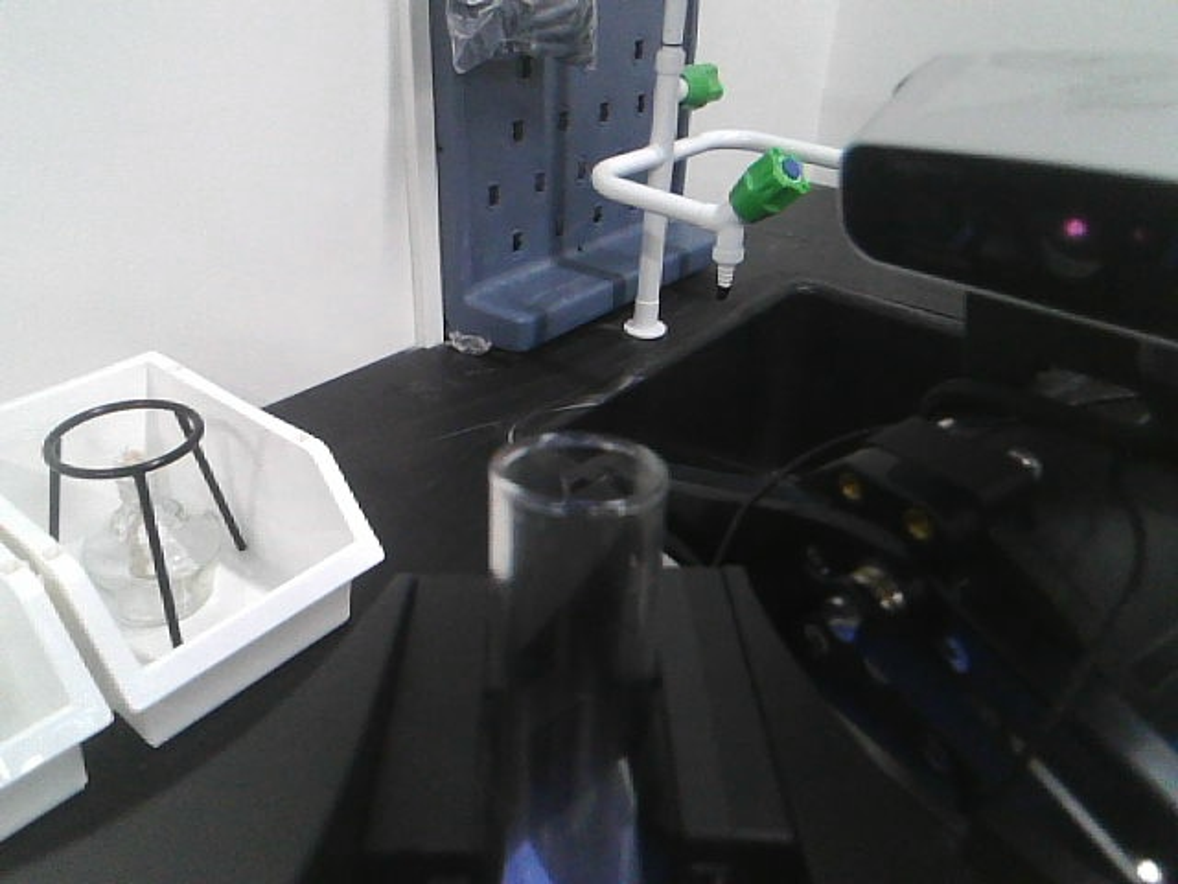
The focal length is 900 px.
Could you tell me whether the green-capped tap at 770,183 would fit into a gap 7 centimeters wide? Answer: Yes.
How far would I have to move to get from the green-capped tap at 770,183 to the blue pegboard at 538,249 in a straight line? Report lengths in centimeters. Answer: Somewhere around 36.2 centimeters.
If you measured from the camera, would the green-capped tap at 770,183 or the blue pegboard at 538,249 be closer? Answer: It looks like the green-capped tap is nearer.
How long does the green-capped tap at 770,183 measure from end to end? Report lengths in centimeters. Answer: Estimated 5.6 centimeters.
